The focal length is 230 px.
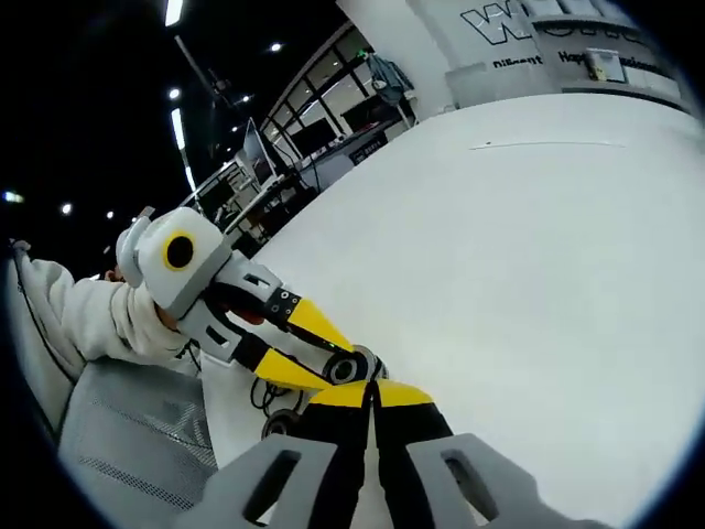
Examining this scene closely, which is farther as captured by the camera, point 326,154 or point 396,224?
point 326,154

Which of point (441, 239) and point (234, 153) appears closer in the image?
point (441, 239)

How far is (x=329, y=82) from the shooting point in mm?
2913

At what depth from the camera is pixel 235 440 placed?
151 millimetres

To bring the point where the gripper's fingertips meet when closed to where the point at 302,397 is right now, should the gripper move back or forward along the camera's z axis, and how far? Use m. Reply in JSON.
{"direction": "forward", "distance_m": 0.033}

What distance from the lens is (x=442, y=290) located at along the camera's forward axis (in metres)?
0.167

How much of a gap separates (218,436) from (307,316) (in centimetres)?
18.4

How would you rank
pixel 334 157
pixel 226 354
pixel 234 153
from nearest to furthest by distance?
pixel 226 354
pixel 334 157
pixel 234 153

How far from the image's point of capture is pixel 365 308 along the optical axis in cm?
20.0

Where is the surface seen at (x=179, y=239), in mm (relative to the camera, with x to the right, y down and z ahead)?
(-125, -21, 122)

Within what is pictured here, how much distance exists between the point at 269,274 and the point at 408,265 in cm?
12.1

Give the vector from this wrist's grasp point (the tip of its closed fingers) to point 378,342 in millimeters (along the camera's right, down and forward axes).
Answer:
(7, -10, 39)

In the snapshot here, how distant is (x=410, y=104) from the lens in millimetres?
2006

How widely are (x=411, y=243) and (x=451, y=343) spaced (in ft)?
0.412

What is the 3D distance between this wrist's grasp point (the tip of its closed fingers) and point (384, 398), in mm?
42

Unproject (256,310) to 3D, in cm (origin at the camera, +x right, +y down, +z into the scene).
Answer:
(-8.5, 3.1, 17.0)

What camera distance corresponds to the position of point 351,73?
2610 mm

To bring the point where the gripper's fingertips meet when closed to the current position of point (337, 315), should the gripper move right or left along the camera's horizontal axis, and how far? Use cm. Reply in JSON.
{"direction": "left", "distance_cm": 2.7}

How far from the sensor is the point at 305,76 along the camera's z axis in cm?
297.2

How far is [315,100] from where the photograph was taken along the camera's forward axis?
131.75 inches

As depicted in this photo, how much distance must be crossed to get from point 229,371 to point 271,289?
0.173 m

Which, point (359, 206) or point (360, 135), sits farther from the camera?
point (360, 135)

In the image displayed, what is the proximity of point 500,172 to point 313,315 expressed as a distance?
0.272 metres

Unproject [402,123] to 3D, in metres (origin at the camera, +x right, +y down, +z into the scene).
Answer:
(0.421, -1.566, 2.120)

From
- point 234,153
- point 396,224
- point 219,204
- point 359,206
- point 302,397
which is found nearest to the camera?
point 302,397

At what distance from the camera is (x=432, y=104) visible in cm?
187.4

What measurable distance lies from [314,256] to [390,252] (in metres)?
0.143
